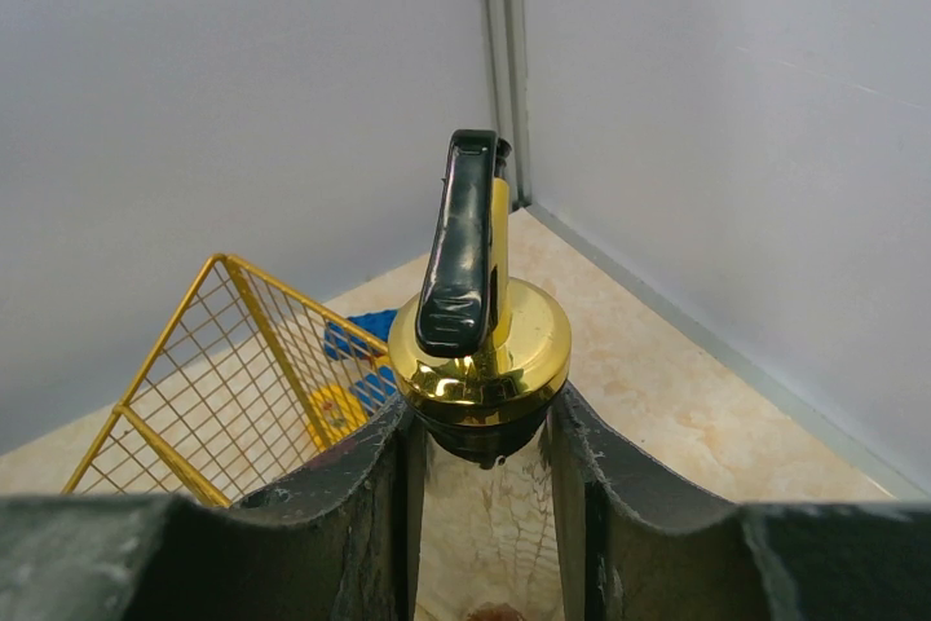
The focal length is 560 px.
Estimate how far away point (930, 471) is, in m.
0.398
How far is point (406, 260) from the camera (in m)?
0.676
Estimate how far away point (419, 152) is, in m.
0.603
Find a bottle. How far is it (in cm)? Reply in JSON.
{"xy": [481, 333], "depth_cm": 8.6}
